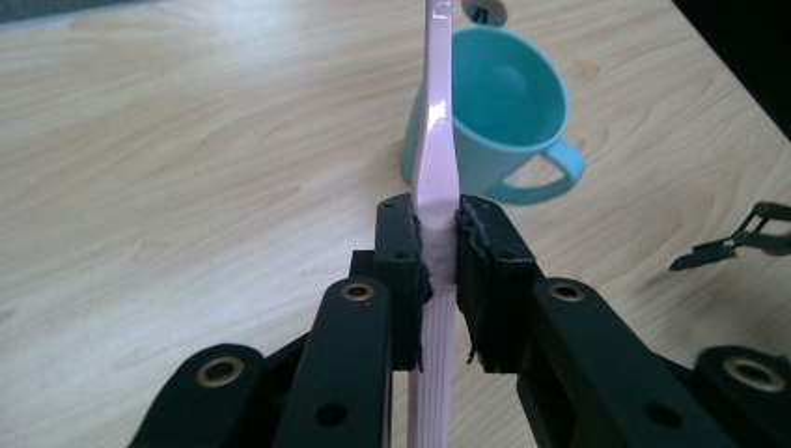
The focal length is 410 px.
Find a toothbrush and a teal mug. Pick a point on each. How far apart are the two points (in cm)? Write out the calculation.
Toothbrush: pixel (435, 174), depth ≈ 10.3 cm
Teal mug: pixel (510, 105), depth ≈ 28.6 cm
Gap across the image ≈ 10.1 cm
Depth gap = 28.6 - 10.3 = 18.3 cm
Distance = √(gap across the image² + depth gap²) = √(10.1² + 18.3²) = 20.9 cm
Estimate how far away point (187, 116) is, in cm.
28.8
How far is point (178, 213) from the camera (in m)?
0.262
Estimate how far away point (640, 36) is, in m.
0.451
